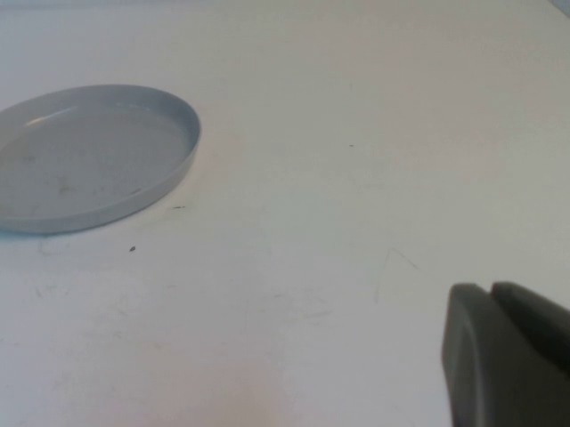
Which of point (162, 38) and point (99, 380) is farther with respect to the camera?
point (162, 38)

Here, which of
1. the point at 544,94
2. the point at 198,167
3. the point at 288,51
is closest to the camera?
the point at 198,167

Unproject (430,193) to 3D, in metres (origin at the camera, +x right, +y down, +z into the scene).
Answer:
(0.106, -0.023, 0.390)

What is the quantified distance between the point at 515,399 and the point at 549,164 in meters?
0.389

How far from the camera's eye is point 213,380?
271mm

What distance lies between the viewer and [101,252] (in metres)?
0.348

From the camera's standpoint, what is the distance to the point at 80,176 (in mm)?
410

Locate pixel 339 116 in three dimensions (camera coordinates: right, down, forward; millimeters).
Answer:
(50, -96, 481)

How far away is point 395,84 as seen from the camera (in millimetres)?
531

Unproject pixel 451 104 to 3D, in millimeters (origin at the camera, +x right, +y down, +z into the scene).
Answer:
(153, -110, 495)

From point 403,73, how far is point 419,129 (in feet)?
0.378

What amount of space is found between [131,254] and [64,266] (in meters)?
0.040

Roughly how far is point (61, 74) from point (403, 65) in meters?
0.356

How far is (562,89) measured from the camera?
0.514 metres

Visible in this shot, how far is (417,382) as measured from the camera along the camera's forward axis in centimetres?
26.8

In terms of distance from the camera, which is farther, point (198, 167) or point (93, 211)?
point (198, 167)

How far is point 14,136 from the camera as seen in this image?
0.454 m

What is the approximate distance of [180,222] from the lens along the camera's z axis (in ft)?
1.214

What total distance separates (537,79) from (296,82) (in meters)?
0.235

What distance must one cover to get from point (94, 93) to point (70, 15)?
29.6cm

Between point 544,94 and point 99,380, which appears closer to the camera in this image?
point 99,380

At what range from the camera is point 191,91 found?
530 mm

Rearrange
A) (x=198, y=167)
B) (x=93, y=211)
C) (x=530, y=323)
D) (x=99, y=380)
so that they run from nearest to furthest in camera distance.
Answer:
(x=530, y=323)
(x=99, y=380)
(x=93, y=211)
(x=198, y=167)
